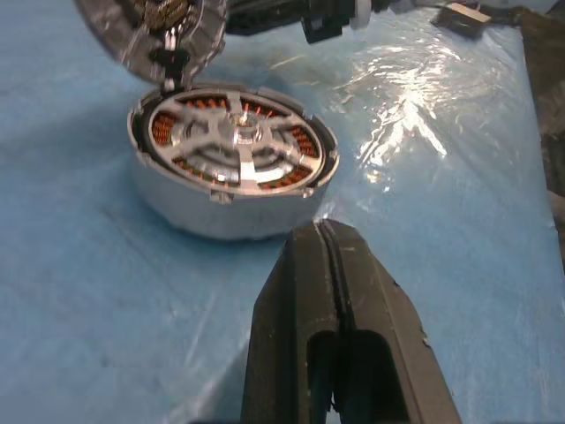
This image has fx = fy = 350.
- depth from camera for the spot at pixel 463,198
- 20.7 centimetres.
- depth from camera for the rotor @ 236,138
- 15.9 centimetres.
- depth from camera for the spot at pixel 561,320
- 15.3 centimetres.
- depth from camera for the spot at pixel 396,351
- 5.6 centimetres.
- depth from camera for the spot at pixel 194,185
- 12.8 centimetres.
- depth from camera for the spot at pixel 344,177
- 20.0 centimetres.
